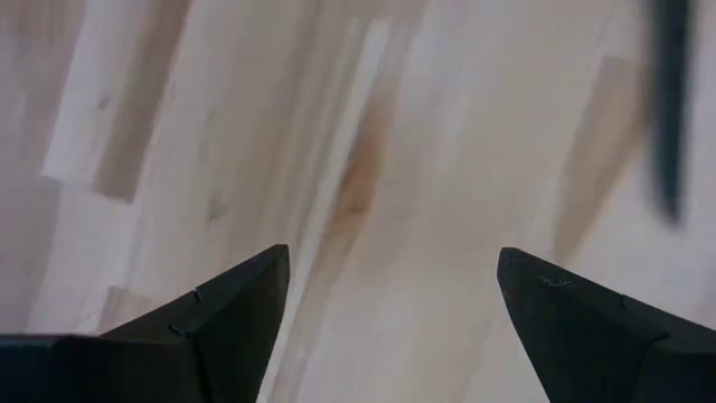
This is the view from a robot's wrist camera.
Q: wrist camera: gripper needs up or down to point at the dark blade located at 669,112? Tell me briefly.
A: Go up to aim at the dark blade located at 669,112.
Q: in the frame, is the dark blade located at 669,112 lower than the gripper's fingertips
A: No.
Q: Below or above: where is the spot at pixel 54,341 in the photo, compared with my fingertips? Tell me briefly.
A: In the photo, the spot at pixel 54,341 is below the fingertips.
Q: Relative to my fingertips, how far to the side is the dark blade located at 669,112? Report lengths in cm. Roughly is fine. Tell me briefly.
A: From here, 13 cm right.
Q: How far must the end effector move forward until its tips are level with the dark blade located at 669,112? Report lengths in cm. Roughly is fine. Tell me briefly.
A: Approx. 7 cm.
